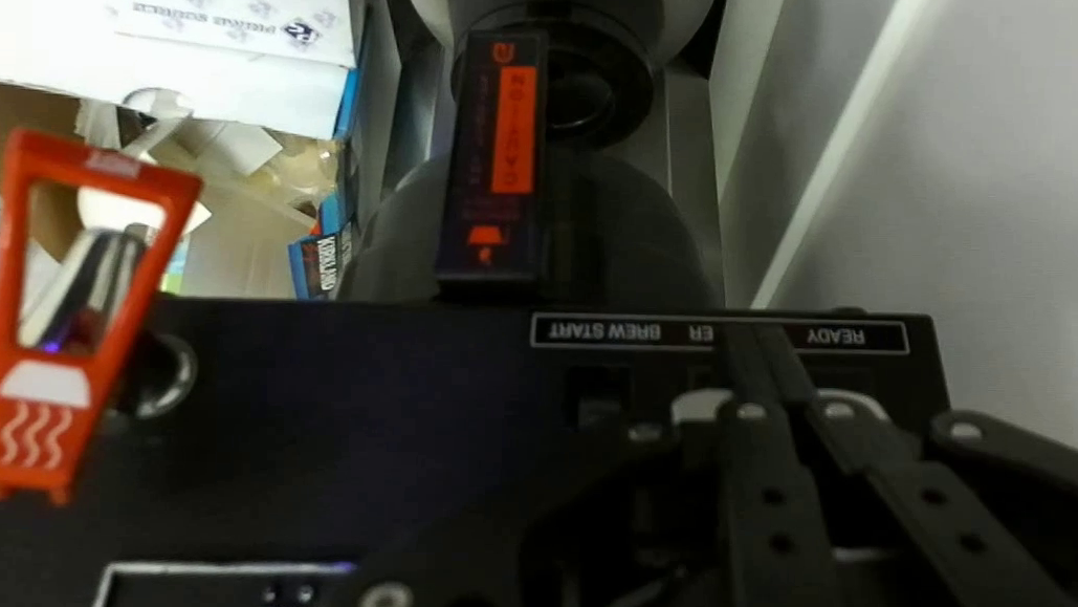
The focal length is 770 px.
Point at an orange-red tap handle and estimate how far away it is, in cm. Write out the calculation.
Position in the image: (45, 388)
Opposite edges: (22, 488), (107, 151)
Apparent size = √((107 − 22)² + (488 − 151)²) = 348 px
Physical size ≈ 5.6 cm
Distance = focal length × physical size / apparent size = 770 × 5.6 / 348 = 12.4 cm
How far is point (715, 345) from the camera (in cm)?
18.4
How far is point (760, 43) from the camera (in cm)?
55.9
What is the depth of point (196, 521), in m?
0.157
